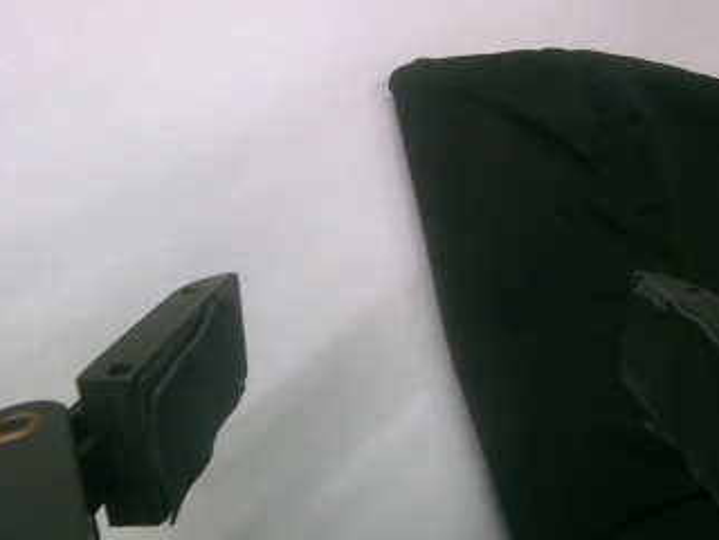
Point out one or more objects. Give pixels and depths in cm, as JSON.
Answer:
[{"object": "garment", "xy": [607, 169], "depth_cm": 19.2}]

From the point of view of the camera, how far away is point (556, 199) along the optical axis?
18.3cm

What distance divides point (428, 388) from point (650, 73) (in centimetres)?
19.1

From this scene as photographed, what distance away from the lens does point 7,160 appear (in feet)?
0.537

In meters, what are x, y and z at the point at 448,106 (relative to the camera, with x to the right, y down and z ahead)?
(0.036, -0.067, 0.197)

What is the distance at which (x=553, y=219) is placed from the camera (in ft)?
0.583

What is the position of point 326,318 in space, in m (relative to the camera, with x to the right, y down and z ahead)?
(-0.010, 0.015, 0.149)

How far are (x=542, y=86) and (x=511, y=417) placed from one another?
146 mm

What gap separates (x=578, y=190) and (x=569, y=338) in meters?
0.066

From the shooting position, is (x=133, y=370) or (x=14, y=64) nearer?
(x=133, y=370)

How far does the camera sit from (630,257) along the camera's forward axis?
17.3cm

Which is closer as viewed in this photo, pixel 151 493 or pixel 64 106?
pixel 151 493

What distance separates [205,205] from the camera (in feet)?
0.538

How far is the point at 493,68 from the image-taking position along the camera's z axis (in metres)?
0.212

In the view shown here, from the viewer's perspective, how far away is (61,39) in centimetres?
19.4

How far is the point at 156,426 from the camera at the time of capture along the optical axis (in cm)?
6.6

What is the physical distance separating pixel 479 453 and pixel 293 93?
14.9cm
